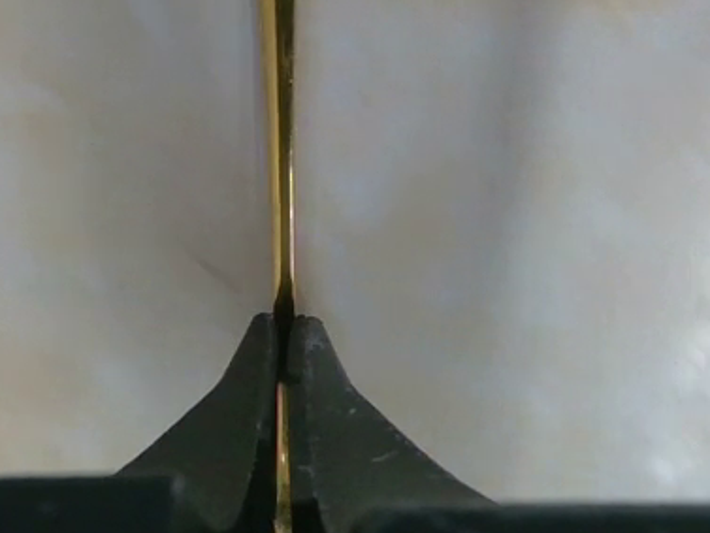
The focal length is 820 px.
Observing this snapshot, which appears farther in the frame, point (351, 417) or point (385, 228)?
point (385, 228)

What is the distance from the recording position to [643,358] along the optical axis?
0.504 ft

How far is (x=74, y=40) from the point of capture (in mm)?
133

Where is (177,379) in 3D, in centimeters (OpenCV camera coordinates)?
(-3.5, 2.2, 15.7)

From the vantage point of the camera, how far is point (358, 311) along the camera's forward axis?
151mm

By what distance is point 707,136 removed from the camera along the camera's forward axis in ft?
0.454

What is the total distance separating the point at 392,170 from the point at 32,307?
73mm

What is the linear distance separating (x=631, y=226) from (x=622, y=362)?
26 millimetres

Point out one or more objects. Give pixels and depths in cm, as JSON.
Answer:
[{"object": "gold utensil", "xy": [279, 64], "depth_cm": 13.5}]

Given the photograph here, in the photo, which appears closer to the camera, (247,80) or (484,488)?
(247,80)

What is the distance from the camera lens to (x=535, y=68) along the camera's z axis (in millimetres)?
135

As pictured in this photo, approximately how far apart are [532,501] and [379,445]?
0.086 meters

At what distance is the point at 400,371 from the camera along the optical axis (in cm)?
15.6

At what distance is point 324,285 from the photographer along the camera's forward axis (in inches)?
5.87

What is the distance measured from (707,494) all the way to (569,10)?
0.318 feet

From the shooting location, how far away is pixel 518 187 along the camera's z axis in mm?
142

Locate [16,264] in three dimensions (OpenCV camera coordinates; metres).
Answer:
(-0.064, 0.000, 0.149)

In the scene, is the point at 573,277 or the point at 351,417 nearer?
the point at 351,417
